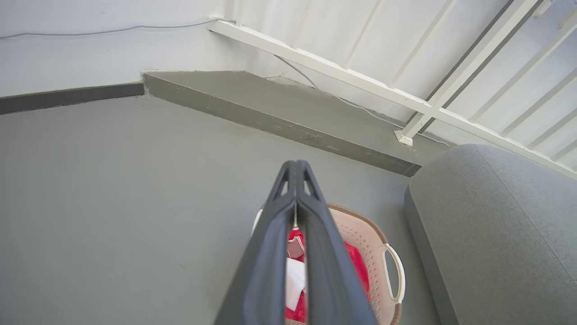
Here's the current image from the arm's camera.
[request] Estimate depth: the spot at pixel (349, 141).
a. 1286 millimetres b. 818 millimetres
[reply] b
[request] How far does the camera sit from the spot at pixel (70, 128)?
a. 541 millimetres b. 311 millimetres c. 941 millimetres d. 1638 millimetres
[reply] a
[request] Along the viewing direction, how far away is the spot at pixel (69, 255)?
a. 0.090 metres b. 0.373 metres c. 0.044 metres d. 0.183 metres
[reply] b
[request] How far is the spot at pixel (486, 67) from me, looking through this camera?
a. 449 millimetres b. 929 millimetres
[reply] b
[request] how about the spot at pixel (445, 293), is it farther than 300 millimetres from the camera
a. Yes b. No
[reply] a
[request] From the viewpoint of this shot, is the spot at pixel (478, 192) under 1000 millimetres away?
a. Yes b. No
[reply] a
